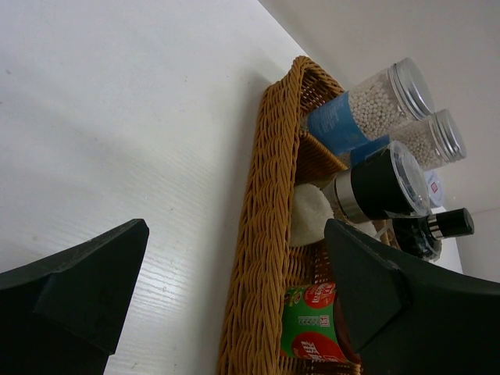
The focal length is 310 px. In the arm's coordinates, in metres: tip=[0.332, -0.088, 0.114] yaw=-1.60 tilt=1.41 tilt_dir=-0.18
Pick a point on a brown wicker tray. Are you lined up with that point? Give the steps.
Brown wicker tray: pixel (289, 156)
Going straight down, the gripper lands at: (141, 263)
Offset right in the picture ≈ 0.090 m
Offset up in the picture ≈ 0.095 m
Picture right, in the arm's axes = (cos(yaw), sin(yaw)) = (cos(-1.60), sin(-1.60)) = (-0.029, -1.000)
Picture up, in the arm's axes = (-sin(yaw), cos(yaw)) = (1.000, -0.029)
Move = offset right · picture right + offset up · picture up = 0.090 · (-0.029, -1.000) + 0.095 · (1.000, -0.029) = (0.092, -0.093) m
Target = tip + move = (0.332, -0.088) + (0.092, -0.093) = (0.424, -0.181) m
Distance to move = √(0.092² + (-0.093)²) = 0.131 m
Lined up (within 0.02 m)? 0.131 ≥ 0.02, so no
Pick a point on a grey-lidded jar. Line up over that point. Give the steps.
Grey-lidded jar: pixel (394, 98)
Going straight down, the gripper lands at: (141, 263)
Offset right in the picture ≈ 0.145 m
Offset up in the picture ≈ 0.142 m
Picture right, in the arm's axes = (cos(yaw), sin(yaw)) = (cos(-1.60), sin(-1.60)) = (-0.029, -1.000)
Picture up, in the arm's axes = (-sin(yaw), cos(yaw)) = (1.000, -0.029)
Move = offset right · picture right + offset up · picture up = 0.145 · (-0.029, -1.000) + 0.142 · (1.000, -0.029) = (0.138, -0.149) m
Target = tip + move = (0.332, -0.088) + (0.138, -0.149) = (0.470, -0.237) m
Distance to move = √(0.138² + (-0.149)²) = 0.203 m
Lined up to begin with (within 0.02 m)? 0.203 ≥ 0.02, so no
